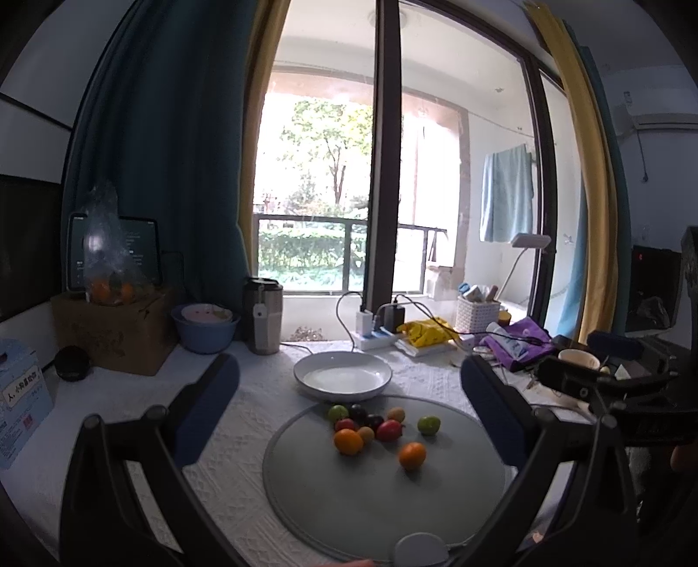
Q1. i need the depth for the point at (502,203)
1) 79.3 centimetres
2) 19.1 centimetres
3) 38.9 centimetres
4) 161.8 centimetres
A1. 4

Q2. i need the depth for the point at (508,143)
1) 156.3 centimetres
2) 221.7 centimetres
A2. 1

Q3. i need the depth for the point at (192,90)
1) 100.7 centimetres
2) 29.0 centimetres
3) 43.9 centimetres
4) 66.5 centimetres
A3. 3

